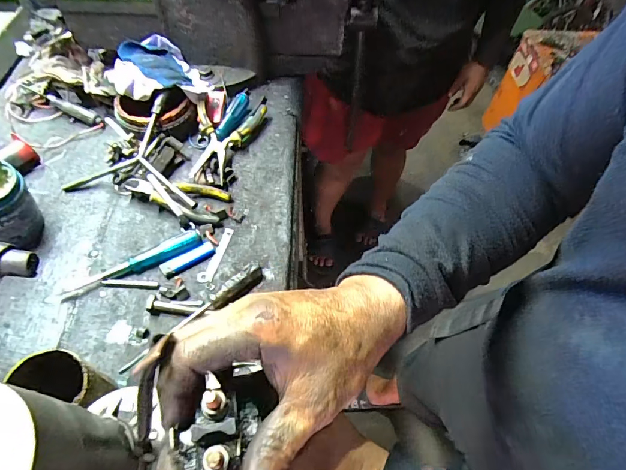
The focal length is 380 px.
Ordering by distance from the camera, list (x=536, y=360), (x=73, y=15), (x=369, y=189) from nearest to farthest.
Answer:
(x=536, y=360) → (x=73, y=15) → (x=369, y=189)

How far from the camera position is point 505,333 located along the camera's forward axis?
1.224 feet

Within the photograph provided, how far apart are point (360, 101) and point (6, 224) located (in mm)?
768

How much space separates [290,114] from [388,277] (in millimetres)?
535

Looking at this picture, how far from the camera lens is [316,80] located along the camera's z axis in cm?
84.6

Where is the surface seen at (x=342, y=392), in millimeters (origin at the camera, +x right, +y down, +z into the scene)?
(17, 91, 219)

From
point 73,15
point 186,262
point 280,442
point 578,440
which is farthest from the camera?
point 73,15

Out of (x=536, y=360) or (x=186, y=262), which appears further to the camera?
(x=186, y=262)

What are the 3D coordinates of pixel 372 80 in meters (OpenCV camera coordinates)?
(0.140, -0.367, 0.898)

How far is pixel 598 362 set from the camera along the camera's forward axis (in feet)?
0.798

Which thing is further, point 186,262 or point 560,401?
point 186,262

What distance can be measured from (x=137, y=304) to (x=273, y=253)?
199 mm

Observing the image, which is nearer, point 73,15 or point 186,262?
point 186,262

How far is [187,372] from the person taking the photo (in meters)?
0.204

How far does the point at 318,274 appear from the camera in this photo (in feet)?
4.632

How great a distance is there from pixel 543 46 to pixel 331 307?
5.831 feet

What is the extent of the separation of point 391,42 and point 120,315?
0.726m

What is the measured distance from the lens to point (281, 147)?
677mm

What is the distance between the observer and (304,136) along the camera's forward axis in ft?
3.343

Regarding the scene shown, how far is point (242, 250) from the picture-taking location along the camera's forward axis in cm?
57.6

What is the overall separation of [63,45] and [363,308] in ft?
2.352

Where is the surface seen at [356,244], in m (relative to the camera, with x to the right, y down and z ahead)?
(0.169, 0.036, 1.477)

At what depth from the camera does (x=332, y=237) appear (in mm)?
1495
